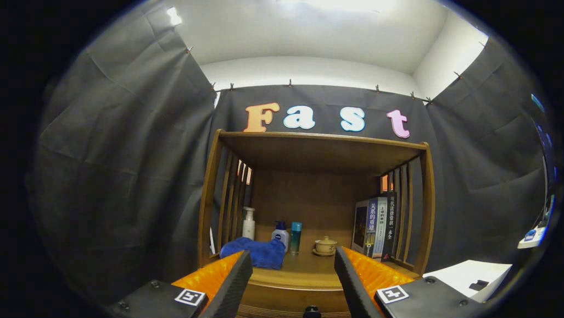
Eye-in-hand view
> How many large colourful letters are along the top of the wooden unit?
There are four large letters.
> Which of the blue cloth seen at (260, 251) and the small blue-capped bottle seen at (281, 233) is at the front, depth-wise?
Pretty sure it's the blue cloth.
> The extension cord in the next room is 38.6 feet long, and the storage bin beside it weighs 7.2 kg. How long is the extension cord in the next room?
The extension cord is 38.6 feet long.
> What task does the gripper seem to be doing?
Tidying or wiping a shelf
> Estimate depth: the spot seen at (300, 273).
Roughly 40.8 centimeters from the viewpoint.
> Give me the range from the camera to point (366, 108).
Close to 137.6 centimeters.
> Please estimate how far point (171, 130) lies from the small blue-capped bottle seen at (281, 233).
They're about 91.2 centimeters apart.
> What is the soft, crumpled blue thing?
A cloth
